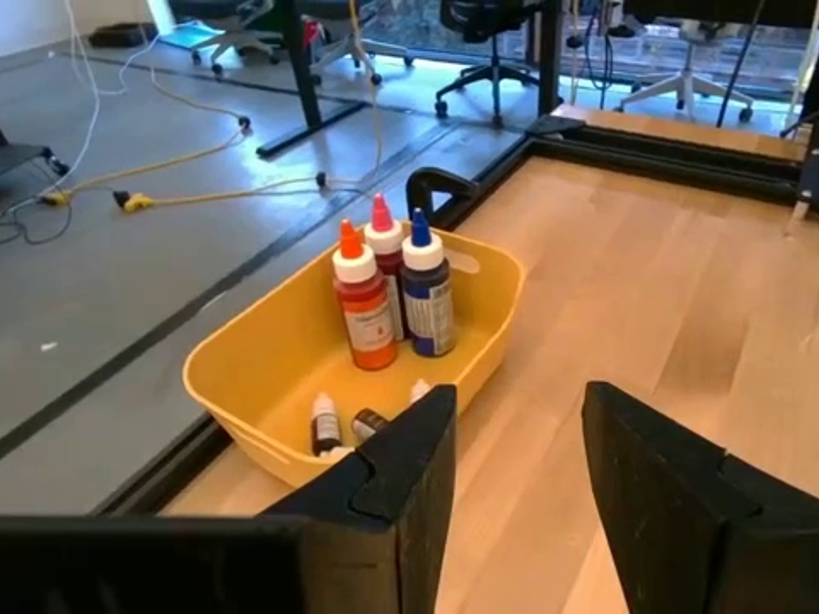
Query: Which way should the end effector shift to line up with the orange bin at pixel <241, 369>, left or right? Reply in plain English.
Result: The lateral correction needed for the orange bin at pixel <241, 369> is to the left.
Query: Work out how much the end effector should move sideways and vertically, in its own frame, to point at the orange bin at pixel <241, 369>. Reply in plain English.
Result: The sideways and vertical offset from the gripper's axis to the orange bin at pixel <241, 369> is 16.6 cm left and 10.5 cm down.
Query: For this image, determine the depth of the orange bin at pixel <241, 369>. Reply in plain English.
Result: Relative to the camera, the orange bin at pixel <241, 369> sits at a depth of 36.4 cm.
